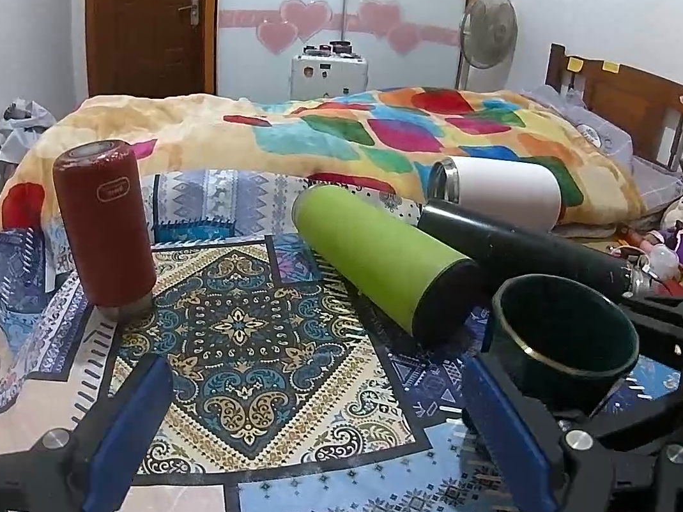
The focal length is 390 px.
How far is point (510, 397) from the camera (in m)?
0.09
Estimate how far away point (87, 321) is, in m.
0.26
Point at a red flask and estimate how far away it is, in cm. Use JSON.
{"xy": [103, 229], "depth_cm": 22.1}
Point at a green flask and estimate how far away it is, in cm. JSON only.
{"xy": [381, 261], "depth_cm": 25.9}
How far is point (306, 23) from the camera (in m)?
1.87
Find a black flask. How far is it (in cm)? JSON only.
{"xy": [522, 248], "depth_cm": 27.2}
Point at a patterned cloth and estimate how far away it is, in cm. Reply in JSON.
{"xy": [253, 350], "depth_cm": 24.8}
